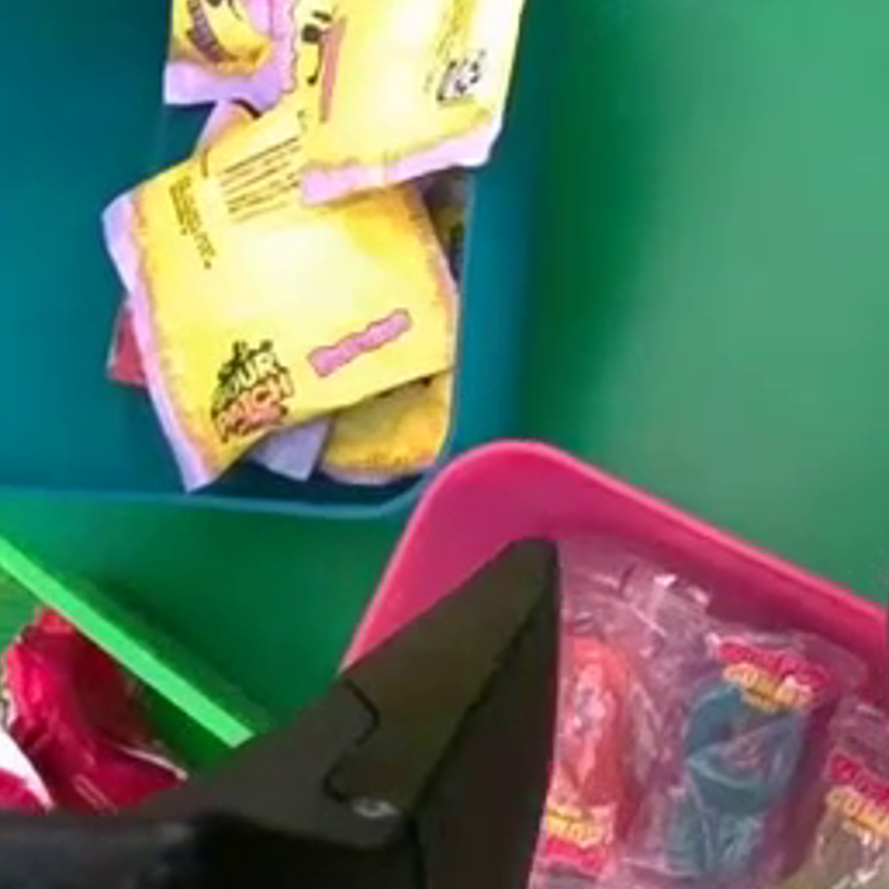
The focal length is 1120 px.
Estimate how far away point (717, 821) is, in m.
0.23
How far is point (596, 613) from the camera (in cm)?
24.5
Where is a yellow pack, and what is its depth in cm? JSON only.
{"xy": [292, 302], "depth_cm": 25.7}
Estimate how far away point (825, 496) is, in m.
0.26
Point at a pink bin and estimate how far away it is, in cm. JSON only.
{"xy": [517, 489], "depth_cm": 21.2}
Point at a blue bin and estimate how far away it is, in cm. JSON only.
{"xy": [8, 420], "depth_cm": 25.7}
